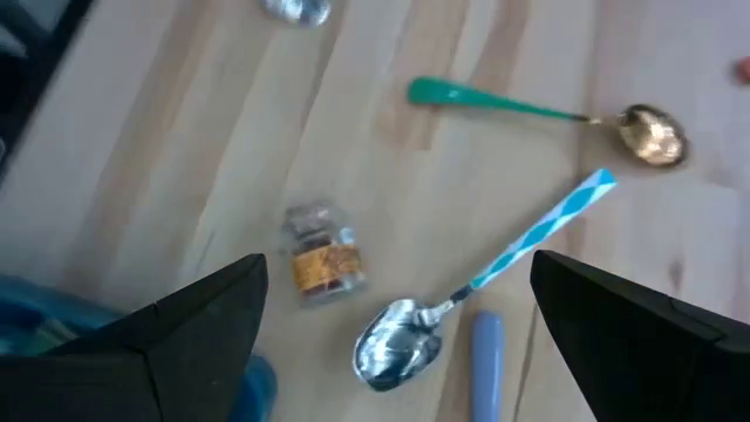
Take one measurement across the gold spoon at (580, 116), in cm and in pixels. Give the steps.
Real size ~ 18.3 cm
Edge pixels: (424, 76), (687, 145)
Size in the image = sqrt((687 - 424)**2 + (145 - 76)**2) = 272 px
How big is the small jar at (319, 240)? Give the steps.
Real size ~ 6.2 cm
Edge pixels: (311, 204), (334, 298)
Size in the image = sqrt((334 - 311)**2 + (298 - 204)**2) = 97 px
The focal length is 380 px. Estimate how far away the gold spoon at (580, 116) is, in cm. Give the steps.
Distance = focal length * real size / size in the image = 380 * 18.3 / 272 = 25.6 cm
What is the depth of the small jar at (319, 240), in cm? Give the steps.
Distance = focal length * real size / size in the image = 380 * 6.2 / 97 = 24.3 cm
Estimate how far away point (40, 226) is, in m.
0.25
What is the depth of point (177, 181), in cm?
25.4
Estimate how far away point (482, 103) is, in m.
0.26
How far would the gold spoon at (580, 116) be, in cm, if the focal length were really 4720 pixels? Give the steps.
Distance = focal length * real size / size in the image = 4720 * 18.3 / 272 = 317.6 cm
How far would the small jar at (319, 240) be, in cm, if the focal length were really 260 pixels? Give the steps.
Distance = focal length * real size / size in the image = 260 * 6.2 / 97 = 16.6 cm
